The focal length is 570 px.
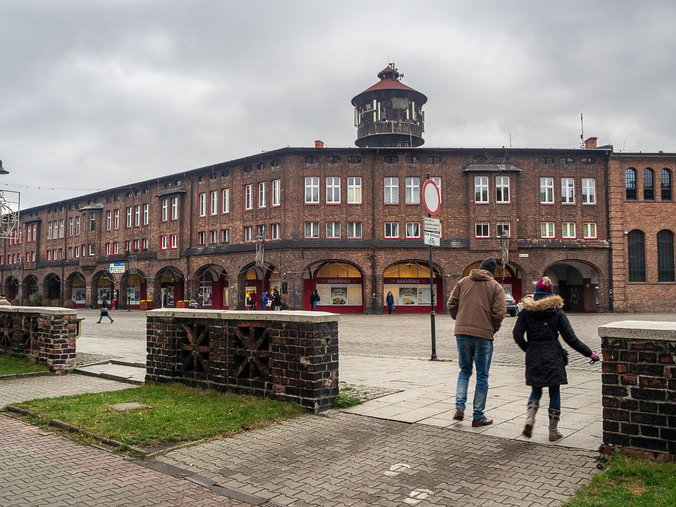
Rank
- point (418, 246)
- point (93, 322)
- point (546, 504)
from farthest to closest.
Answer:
point (418, 246)
point (93, 322)
point (546, 504)

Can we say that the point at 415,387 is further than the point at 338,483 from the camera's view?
Yes

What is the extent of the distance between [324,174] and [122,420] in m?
35.1

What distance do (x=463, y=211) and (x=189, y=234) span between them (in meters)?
22.7

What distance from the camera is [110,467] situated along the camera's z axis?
5209 mm

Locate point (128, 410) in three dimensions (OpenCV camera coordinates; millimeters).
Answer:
(-2643, 1985, 7085)

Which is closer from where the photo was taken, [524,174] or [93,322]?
[93,322]

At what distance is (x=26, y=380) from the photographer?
1032 cm

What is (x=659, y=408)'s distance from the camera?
478 centimetres

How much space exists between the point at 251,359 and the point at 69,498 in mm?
3444

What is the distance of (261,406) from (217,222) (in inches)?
1564

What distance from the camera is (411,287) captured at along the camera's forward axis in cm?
4127

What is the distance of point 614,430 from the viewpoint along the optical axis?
4.97 metres

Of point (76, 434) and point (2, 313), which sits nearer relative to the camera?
point (76, 434)

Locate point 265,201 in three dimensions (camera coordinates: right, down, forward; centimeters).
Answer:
(-545, -392, 4223)

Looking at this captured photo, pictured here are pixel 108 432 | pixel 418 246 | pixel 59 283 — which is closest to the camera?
pixel 108 432

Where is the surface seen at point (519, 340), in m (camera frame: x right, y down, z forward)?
(1.91, 0.91, 6.03)

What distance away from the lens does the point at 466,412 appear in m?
7.11

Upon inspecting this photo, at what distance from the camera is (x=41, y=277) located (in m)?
63.6

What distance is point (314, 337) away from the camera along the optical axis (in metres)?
6.97

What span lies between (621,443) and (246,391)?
4.65m

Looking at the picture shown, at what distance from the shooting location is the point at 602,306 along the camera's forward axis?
40353 millimetres

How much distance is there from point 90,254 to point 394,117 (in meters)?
33.9
